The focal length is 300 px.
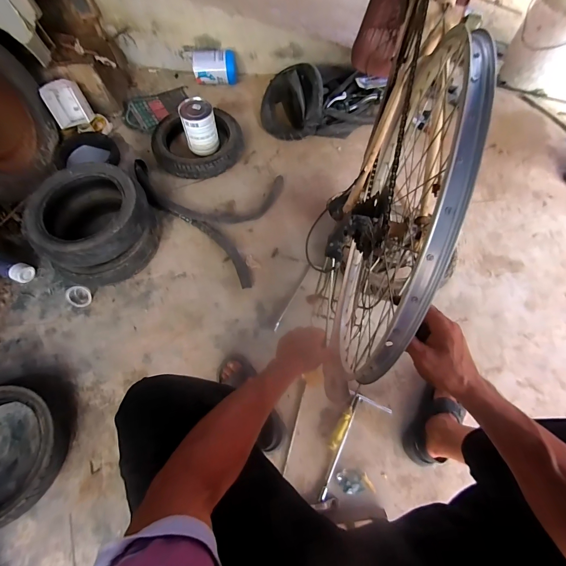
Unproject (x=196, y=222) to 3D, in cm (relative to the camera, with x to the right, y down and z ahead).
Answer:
(-32.1, -22.5, 110.0)

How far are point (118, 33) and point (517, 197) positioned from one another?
72.55 inches

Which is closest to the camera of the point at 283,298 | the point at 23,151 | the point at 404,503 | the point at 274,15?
the point at 404,503

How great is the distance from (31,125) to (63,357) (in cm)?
92.7

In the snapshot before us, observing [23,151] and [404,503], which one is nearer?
[404,503]

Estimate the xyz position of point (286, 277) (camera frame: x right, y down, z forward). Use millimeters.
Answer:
(11, -18, 1032)

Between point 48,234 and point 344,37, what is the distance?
149.8 cm

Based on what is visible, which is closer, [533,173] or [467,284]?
[467,284]

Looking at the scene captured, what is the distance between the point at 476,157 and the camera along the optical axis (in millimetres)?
265

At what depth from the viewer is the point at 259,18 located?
1329mm

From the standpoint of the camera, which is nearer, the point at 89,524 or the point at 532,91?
the point at 89,524

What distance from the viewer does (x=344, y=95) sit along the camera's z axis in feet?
4.400

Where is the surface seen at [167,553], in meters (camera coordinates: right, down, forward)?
(-0.098, 0.230, 0.251)

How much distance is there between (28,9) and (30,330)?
3.605 ft

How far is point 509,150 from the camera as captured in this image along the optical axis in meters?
1.243

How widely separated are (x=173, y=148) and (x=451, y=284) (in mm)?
1235

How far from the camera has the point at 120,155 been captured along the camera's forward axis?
123.1 centimetres

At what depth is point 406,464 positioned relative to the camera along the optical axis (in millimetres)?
800

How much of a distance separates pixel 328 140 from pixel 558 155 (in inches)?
39.30

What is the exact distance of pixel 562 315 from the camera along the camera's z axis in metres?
0.958

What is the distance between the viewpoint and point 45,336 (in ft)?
3.166

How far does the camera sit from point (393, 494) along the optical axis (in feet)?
2.523

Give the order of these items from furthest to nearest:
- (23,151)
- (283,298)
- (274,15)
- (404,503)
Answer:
(274,15)
(23,151)
(283,298)
(404,503)
